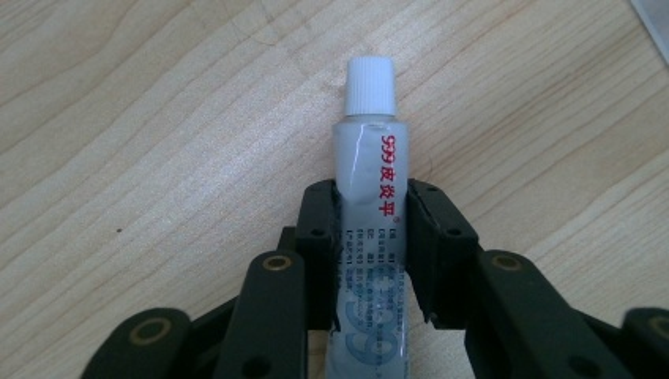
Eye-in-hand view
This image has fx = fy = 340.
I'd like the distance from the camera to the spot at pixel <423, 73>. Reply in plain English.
Roughly 0.112m from the viewpoint.
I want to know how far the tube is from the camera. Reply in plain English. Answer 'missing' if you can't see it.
The tube sits about 0.086m away.
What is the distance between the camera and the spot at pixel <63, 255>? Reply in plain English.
Around 0.112m.
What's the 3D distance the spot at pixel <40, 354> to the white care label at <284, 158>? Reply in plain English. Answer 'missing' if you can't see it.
missing
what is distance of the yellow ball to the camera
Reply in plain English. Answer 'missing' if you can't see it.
missing
